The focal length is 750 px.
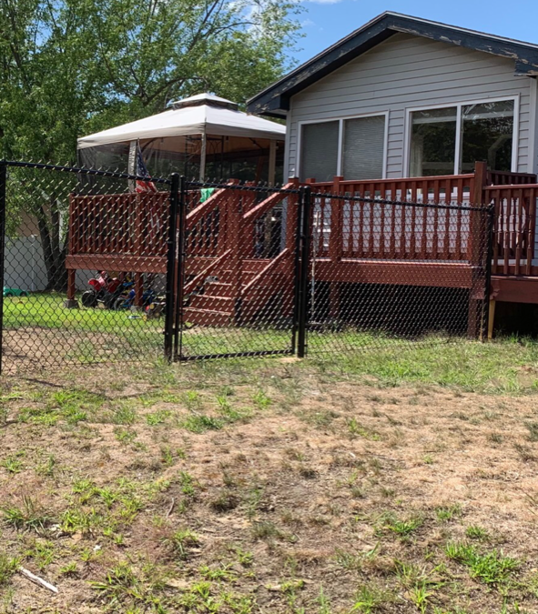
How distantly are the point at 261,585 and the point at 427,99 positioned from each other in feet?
31.9

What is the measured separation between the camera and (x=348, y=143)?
12156 millimetres

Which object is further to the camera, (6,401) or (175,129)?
(175,129)

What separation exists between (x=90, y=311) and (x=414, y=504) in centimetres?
921

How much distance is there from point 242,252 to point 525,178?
376 centimetres

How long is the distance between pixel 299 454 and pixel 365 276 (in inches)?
236

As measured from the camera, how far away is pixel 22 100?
725 inches

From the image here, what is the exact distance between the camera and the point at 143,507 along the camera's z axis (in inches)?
129

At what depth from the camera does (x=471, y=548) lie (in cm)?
293

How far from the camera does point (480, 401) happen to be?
17.9 feet

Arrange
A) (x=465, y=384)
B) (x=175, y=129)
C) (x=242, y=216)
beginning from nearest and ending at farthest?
1. (x=465, y=384)
2. (x=242, y=216)
3. (x=175, y=129)

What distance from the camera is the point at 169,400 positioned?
5109mm

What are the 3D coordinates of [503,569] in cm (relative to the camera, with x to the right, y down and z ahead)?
(88, 98, 280)

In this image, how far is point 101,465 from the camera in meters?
3.75

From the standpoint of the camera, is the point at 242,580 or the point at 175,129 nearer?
the point at 242,580

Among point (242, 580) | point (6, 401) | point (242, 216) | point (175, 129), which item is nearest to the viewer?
point (242, 580)

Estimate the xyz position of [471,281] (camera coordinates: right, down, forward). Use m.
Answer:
(2.40, -0.30, 8.90)

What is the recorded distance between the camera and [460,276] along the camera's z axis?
29.5ft

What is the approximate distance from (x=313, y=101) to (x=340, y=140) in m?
0.86

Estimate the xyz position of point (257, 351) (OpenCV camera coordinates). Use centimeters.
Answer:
(-11, 43, 724)

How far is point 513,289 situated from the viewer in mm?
8719

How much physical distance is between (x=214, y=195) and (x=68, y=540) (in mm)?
7475

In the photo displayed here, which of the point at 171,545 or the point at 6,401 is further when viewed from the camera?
the point at 6,401
